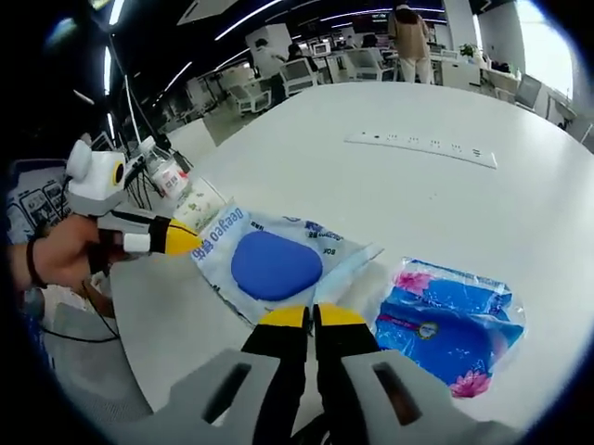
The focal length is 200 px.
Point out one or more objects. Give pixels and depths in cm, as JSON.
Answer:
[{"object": "blue tissue pack", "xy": [450, 320], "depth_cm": 9.9}]

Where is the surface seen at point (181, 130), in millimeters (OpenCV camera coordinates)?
(-1284, -896, 1567)

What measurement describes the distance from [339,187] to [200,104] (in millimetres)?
5814

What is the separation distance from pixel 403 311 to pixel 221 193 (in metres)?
0.355

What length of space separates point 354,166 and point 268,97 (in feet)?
9.707

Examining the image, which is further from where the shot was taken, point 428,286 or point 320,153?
point 320,153

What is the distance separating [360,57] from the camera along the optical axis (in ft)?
6.036

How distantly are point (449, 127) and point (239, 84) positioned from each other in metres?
3.040

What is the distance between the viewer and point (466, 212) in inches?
6.91

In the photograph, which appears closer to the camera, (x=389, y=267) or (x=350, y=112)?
(x=389, y=267)

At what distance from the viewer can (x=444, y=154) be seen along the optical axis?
251 millimetres

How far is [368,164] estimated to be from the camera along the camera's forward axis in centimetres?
28.4

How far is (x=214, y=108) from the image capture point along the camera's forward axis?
14.112 ft

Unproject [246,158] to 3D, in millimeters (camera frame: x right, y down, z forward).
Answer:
(-140, -136, 428)

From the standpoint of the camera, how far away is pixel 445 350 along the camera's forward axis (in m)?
0.095

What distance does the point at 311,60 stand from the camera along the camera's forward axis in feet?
7.111

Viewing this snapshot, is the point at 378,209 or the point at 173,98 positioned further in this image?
the point at 173,98

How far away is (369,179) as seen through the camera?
260mm
